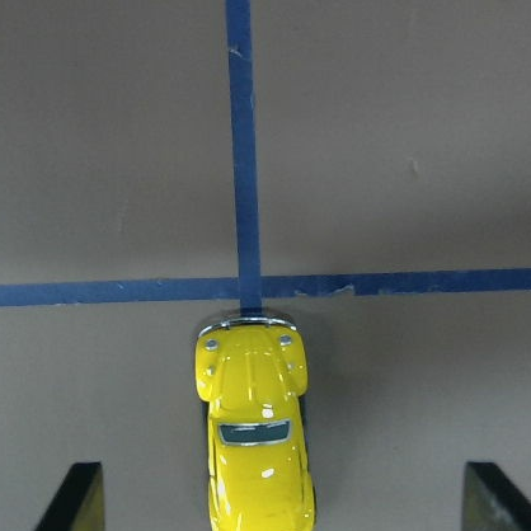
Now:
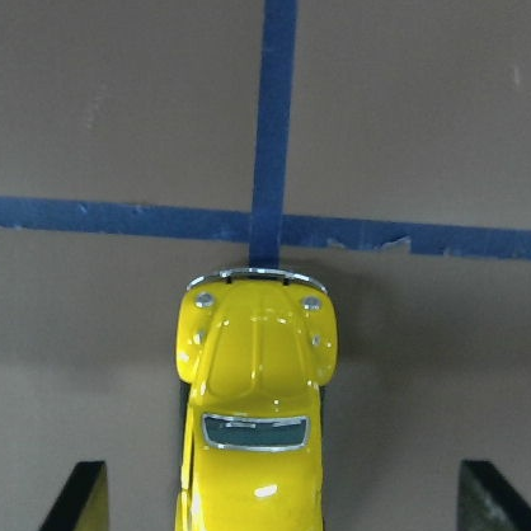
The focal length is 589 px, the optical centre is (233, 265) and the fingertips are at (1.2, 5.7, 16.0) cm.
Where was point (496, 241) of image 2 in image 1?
[415, 281]
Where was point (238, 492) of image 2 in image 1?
[247, 474]
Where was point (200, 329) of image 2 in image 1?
[210, 365]
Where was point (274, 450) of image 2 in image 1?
[269, 443]
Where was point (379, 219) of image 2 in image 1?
[329, 273]
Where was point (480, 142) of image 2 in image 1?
[395, 214]
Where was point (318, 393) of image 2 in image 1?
[297, 401]
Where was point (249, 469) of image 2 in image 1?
[253, 458]
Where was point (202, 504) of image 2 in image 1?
[224, 486]
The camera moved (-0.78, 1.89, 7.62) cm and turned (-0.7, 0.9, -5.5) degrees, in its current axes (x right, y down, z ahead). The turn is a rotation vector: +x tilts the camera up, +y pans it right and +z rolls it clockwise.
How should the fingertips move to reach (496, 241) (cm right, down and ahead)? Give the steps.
In image 1: (415, 281)
Lens distortion: small
Corrected for the turn = (415, 281) rotated by (0.7, -0.9, 5.5) degrees = (403, 291)
Parallax in x = 403 - 496 = -93 px
Pixels from centre = 403 - 233 = 170 px
Depth = (focal length × move right - pixels from centre × move ahead) / parallax = (589 × (-0.78) - 170 × 7.62) / (-93) = (-459.42 - 1295.4) / (-93) = -1754.82 / (-93) = 18.9 cm
Right of the camera = (x - centre x) × depth / focal length = (496 - 233) × 18.9 / 589 = 8.4 cm
Down from the camera = (y - centre y) × depth / focal length = (241 - 265) × 18.9 / 589 = -0.8 cm
From the fingertips = (right, down, depth) - fingertips = (8.4, -0.8, 18.9) - (1.2, 5.7, 16.0) = (7.2, -6.5, 2.9) cm
Is that point where the fingertips would close? no
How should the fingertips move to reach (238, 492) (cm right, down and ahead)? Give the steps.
In image 1: (247, 474)
Lens distortion: small
Corrected for the turn = (247, 474) rotated by (0.7, -0.9, 5.5) degrees = (218, 466)
Parallax in y = 466 - 492 = -26 px
Pixels from centre = 466 - 265 = 201 px
Depth = (focal length × move down - pixels from centre × move ahead) / parallax = (589 × 1.89 - 201 × 7.62) / (-26) = (1113.21 - 1531.62) / (-26) = -418.41 / (-26) = 16.1 cm
Right of the camera = (x - centre x) × depth / focal length = (238 - 233) × 16.1 / 589 = 0.1 cm
Down from the camera = (y - centre y) × depth / focal length = (492 - 265) × 16.1 / 589 = 6.2 cm
From the fingertips = (right, down, depth) - fingertips = (0.1, 6.2, 16.1) - (1.2, 5.7, 16.0) = (-1.1, 0.5, 0.1) cm
Is that point where the fingertips would close? yes
